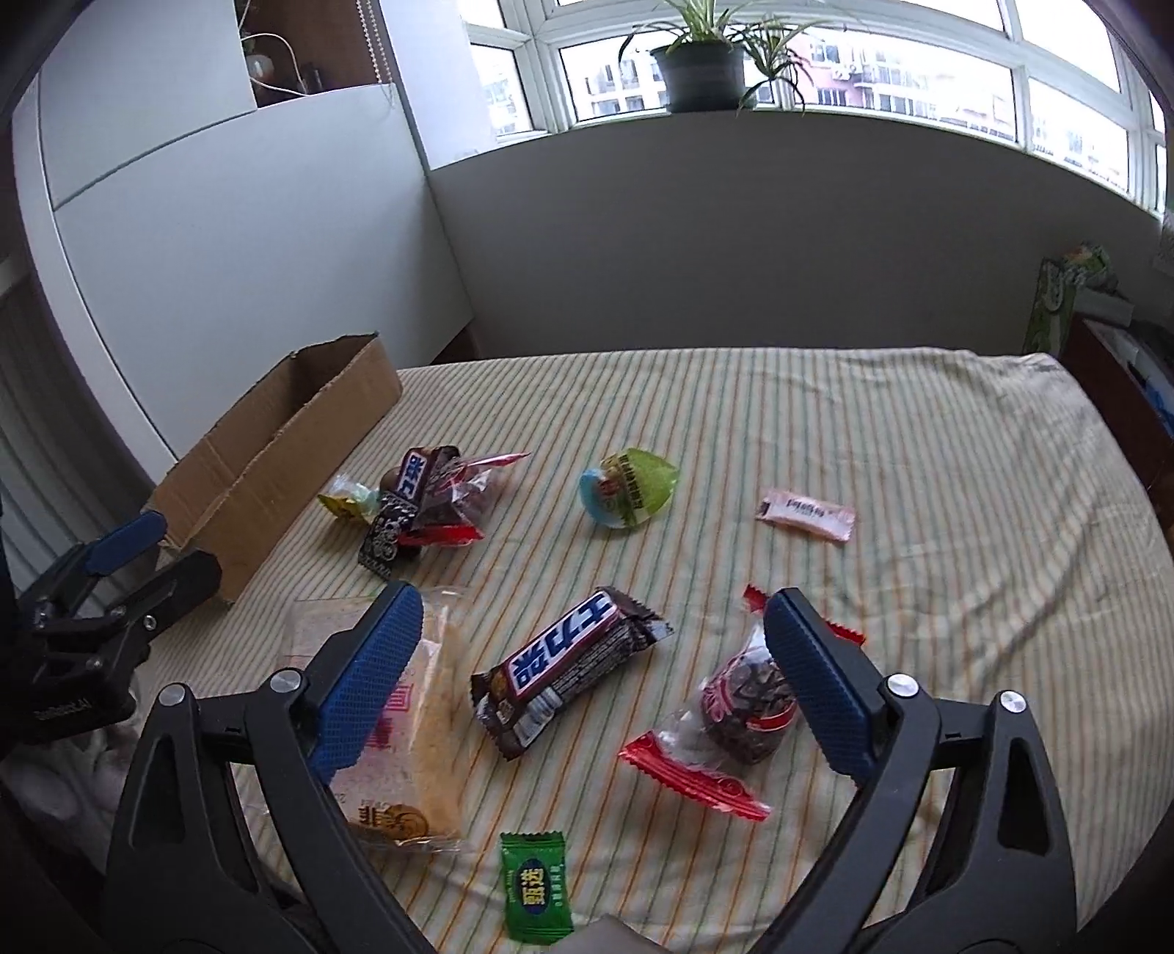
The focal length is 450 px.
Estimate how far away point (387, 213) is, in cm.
59.6
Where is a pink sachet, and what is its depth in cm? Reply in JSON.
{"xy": [807, 514], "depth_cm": 20.3}
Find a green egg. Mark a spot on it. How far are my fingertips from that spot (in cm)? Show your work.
Where the fingertips would meet: at (592, 587), depth ≈ 12.9 cm
Green egg: at (628, 487), depth ≈ 22.8 cm
Forward = object depth − fingertip depth = 22.8 − 12.9 = 9.9 cm
Right of the fingertips ≈ 1.9 cm
Down from the fingertips ≈ -2.4 cm
Distance = √(forward² + right² + down²) = √(9.9² + 1.9² + (-2.4)²) = 10.4 cm
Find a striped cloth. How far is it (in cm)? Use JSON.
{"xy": [916, 456], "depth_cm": 21.2}
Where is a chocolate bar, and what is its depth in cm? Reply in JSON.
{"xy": [565, 668], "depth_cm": 15.9}
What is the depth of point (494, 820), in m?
0.131
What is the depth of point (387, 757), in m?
0.129
